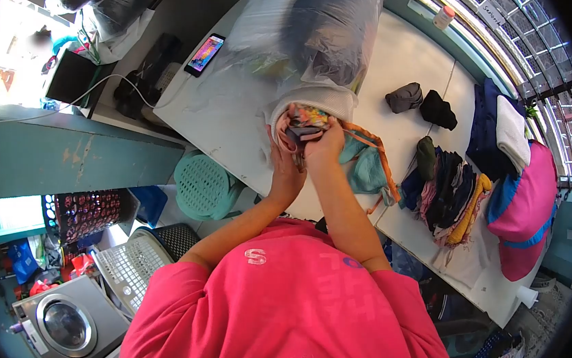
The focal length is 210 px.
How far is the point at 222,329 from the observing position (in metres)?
0.156

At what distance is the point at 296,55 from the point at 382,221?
0.477m

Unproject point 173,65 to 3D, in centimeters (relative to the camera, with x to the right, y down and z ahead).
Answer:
(-56.5, -57.8, 83.8)

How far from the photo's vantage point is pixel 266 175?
561 millimetres

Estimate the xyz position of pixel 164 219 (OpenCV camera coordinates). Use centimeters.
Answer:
(-96.7, 33.1, 145.3)

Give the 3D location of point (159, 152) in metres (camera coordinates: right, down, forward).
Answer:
(-0.842, -0.177, 1.216)

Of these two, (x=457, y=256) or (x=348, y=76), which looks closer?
(x=348, y=76)

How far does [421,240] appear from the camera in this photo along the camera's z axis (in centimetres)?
52.4

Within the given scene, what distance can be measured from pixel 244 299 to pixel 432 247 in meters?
0.610

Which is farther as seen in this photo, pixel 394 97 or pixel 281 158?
pixel 394 97

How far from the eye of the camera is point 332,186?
342mm

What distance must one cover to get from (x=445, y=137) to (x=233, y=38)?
0.664 meters

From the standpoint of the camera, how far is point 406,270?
0.845m

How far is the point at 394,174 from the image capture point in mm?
535

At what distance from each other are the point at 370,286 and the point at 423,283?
978 mm

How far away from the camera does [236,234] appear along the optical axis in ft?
1.215

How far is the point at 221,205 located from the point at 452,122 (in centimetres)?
92.9

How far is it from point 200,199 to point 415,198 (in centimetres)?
83.6

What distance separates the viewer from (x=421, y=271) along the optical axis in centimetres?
80.3

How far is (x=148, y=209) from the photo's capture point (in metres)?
1.453

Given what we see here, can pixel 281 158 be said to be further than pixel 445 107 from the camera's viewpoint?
No
